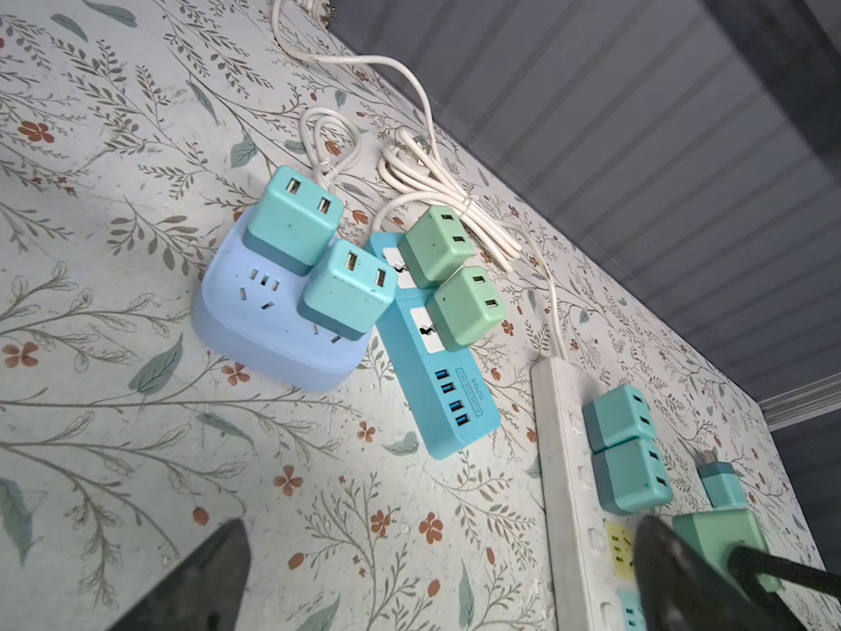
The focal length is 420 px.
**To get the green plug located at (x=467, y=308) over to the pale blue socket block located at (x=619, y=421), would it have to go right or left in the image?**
Right

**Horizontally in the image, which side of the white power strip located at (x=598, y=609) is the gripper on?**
Left

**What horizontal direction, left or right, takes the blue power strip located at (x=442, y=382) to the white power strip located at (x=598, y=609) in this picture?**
Right

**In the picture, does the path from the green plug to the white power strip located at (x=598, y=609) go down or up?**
Down

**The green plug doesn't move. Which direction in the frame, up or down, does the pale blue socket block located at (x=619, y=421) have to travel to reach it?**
Up

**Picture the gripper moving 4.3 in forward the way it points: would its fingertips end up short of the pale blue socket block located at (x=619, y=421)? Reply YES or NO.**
YES

